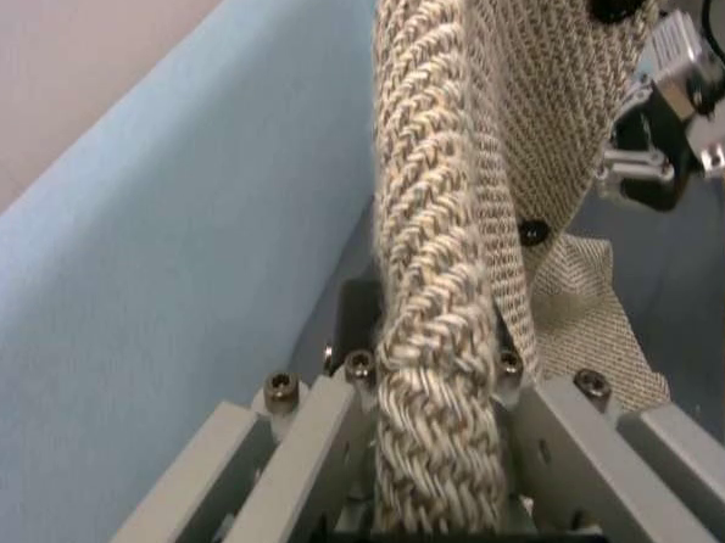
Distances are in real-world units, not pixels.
| the point at (21, 337) ↔ the point at (91, 213) distance | 11.2 cm. |
| the point at (188, 182) ↔ the point at (329, 39) distance | 33.8 cm. |
| the point at (99, 82) ↔ the point at (112, 135) distance | 11.9 cm. |
| the point at (21, 337) range from camera | 37.2 cm. |
| the point at (202, 130) range from camera | 52.5 cm. |
| camera-to-point at (188, 182) distance | 50.9 cm. |
